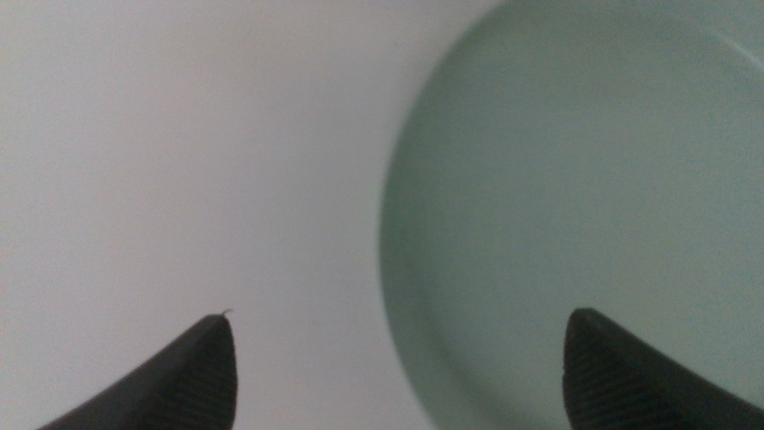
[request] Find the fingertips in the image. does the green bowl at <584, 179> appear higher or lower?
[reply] Higher
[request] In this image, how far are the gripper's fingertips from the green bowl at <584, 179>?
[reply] About 10.9cm
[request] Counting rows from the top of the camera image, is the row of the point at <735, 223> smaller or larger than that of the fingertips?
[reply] Smaller
